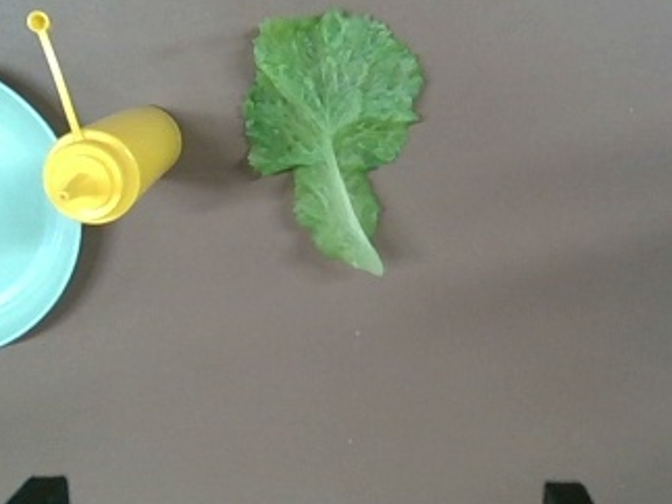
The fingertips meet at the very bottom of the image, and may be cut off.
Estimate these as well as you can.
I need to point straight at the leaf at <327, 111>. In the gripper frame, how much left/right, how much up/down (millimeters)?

left: 11; up: 80

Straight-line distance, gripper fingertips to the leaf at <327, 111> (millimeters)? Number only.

372

